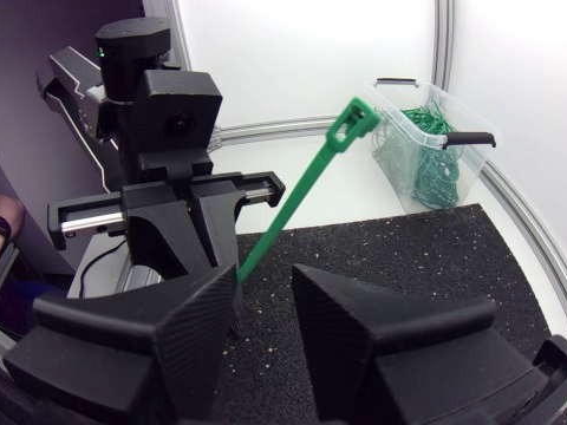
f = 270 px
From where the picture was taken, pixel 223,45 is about 563 mm away.
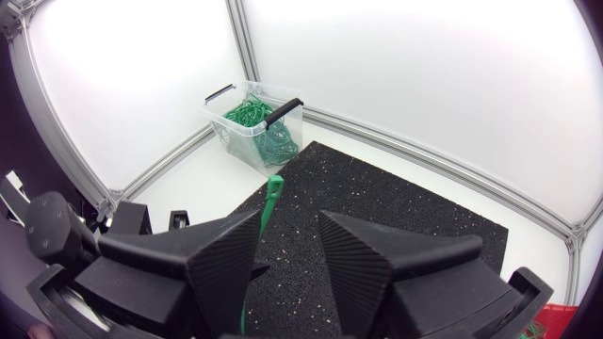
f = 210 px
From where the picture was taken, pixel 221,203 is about 515 mm away.
